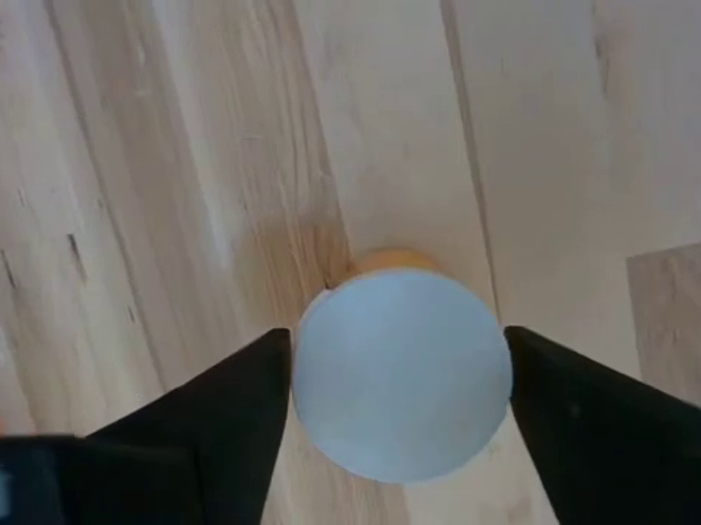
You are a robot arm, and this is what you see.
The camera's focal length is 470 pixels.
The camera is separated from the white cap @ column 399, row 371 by ten centimetres.
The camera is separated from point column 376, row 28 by fifteen centimetres.
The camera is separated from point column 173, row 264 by sixteen centimetres.
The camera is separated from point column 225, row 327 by sixteen centimetres.
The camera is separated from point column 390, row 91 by fifteen centimetres.
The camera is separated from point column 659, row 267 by fifteen centimetres.
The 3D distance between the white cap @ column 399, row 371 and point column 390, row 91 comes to nine centimetres.
